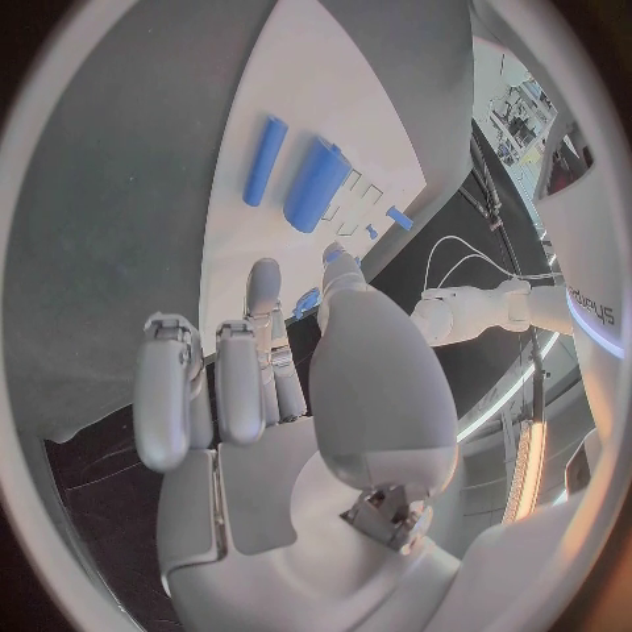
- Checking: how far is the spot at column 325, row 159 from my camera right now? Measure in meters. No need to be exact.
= 0.11
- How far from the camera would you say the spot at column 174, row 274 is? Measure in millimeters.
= 132
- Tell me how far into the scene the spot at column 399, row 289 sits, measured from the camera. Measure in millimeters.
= 713
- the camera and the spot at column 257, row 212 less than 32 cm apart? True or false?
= True.
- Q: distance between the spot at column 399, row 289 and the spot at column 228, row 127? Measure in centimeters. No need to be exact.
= 78
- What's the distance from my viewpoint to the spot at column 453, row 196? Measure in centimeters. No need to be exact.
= 50
